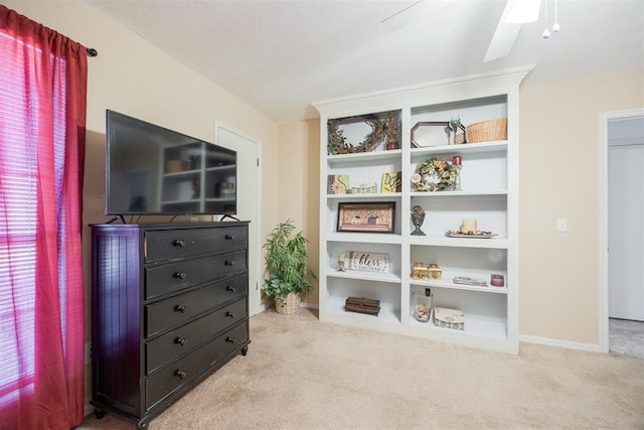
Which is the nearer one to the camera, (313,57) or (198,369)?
(198,369)

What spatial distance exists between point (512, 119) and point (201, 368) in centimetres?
318

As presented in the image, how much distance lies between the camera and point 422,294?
2812 millimetres

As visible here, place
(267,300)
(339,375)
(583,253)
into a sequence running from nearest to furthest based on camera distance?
(339,375) < (583,253) < (267,300)

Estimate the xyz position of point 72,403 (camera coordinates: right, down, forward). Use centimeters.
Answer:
(-132, 100, 138)

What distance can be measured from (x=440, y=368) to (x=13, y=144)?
293 cm

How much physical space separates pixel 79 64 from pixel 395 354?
296 cm

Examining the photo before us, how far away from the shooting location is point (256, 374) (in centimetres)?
193

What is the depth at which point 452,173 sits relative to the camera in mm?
2574

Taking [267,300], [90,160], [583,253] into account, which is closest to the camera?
[90,160]

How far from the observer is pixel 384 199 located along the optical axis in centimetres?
305

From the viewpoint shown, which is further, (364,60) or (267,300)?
(267,300)

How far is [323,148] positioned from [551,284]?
2.62 m

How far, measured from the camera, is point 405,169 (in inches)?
105

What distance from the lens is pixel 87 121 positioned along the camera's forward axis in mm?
1563

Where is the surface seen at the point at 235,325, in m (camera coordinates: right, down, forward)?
(-0.69, 0.89, 2.09)

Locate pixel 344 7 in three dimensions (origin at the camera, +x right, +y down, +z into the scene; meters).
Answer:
(0.14, -1.26, 1.58)

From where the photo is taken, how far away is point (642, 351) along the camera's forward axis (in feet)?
7.49

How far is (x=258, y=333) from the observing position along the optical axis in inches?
103

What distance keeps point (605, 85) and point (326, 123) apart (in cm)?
254

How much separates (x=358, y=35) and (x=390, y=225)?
5.87ft

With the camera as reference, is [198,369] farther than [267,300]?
No

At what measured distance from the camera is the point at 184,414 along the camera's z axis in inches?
60.6
